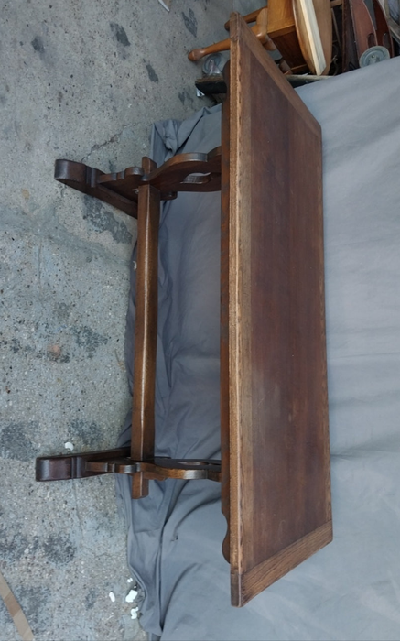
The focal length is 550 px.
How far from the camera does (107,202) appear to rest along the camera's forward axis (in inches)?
62.7

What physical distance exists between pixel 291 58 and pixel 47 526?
69.5 inches

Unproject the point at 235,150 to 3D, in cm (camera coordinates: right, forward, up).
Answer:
(7, 106, 33)

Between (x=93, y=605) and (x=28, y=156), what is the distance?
118 cm

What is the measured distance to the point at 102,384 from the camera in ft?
5.04

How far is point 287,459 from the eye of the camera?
116 centimetres

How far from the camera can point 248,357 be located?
41.1 inches

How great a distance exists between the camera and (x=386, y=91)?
1.51 meters

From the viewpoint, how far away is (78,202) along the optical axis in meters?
1.51

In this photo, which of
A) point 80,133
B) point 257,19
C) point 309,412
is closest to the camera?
point 309,412

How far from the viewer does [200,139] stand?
1.77m

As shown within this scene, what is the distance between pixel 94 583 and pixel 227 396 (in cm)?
79

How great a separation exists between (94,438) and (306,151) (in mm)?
942

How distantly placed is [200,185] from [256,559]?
93cm

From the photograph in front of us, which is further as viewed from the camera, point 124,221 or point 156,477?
point 124,221

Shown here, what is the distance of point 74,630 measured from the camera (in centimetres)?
140

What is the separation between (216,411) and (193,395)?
9 cm

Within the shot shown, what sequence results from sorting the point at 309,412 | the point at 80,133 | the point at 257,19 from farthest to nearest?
the point at 257,19 > the point at 80,133 > the point at 309,412

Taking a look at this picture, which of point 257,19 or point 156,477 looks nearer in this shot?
point 156,477

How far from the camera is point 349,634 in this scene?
1.31 m

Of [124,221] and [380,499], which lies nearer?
[380,499]

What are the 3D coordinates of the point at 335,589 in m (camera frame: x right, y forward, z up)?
(0.33, 1.35, -0.66)

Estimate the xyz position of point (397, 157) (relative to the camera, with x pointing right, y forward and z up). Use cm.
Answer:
(53, 146, 43)
